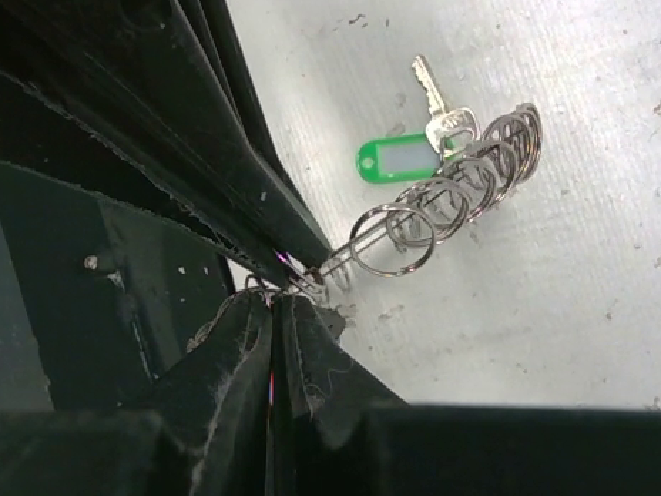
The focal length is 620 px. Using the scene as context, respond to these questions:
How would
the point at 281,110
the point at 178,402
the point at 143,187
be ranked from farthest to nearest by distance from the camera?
the point at 281,110 → the point at 143,187 → the point at 178,402

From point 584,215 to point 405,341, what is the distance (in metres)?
0.104

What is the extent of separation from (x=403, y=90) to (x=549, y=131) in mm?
72

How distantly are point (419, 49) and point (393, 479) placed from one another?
299 millimetres

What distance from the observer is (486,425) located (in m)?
0.035

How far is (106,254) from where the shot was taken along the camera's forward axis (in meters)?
0.355

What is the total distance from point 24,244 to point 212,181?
29.3cm

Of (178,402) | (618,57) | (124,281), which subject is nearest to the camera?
(178,402)

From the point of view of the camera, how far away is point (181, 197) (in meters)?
0.124

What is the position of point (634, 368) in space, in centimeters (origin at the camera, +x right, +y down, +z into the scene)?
(13.8, 5.5, 29.4)

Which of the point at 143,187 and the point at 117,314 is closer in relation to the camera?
the point at 143,187

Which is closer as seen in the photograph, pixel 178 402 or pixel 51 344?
pixel 178 402

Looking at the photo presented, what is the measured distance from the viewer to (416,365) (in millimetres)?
317

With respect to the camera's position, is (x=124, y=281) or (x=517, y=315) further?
(x=124, y=281)

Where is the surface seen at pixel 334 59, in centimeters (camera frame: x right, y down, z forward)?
(0.1, -9.8, 31.9)

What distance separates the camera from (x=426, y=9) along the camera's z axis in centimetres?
30.7

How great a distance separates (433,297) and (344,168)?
0.079 meters

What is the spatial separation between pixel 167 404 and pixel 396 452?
0.050 meters

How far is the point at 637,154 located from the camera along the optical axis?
289mm

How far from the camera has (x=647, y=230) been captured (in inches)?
11.41

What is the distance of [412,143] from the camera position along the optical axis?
312mm

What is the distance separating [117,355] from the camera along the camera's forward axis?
14.06 inches

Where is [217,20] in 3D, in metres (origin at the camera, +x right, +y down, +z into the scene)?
(-0.029, -0.057, 0.152)
